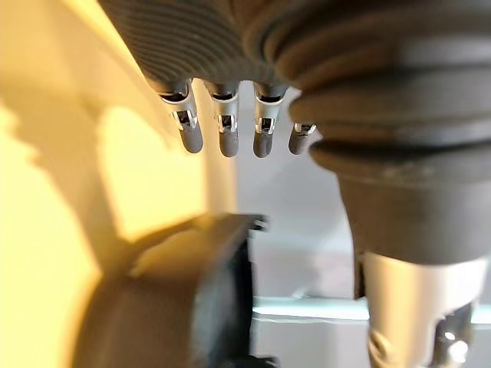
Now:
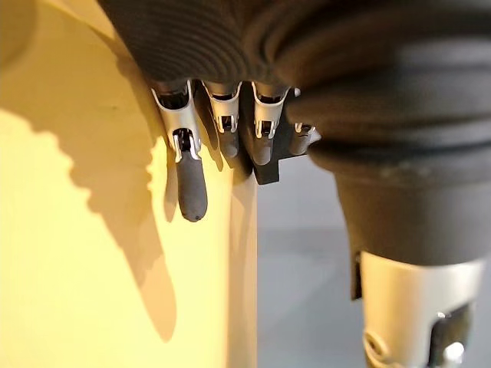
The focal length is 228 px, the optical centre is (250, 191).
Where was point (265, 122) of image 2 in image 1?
on the gripper
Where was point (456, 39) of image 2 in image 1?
on the gripper
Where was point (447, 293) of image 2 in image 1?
moved
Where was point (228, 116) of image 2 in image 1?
on the gripper
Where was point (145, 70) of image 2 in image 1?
on the gripper
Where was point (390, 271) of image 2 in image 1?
on the gripper
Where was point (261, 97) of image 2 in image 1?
on the gripper
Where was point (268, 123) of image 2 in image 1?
on the gripper
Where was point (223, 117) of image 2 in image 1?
on the gripper
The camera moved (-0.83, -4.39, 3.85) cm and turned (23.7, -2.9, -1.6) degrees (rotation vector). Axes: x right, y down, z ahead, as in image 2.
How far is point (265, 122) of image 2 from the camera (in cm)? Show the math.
In image 1: it moves with the camera, so can't triangulate
Depth ≈ 14.0 cm
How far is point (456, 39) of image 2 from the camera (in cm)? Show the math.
In image 1: it moves with the camera, so can't triangulate
Depth ≈ 3.9 cm
